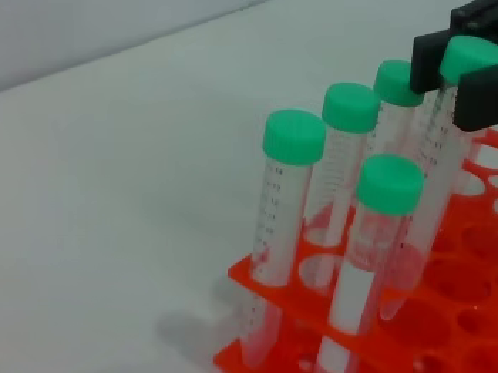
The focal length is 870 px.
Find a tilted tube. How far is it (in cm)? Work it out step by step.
Location: (468, 57)
Edges: (395, 288), (481, 39)
Size in the image = sqrt((481 - 395)^2 + (288 - 39)^2) = 263 px
Real size ≈ 9.9 cm
Depth = focal length * real size / size in the image = 870 * 9.9 / 263 = 32.7 cm
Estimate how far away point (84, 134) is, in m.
0.482
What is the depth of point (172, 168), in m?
0.471
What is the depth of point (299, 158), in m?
0.287
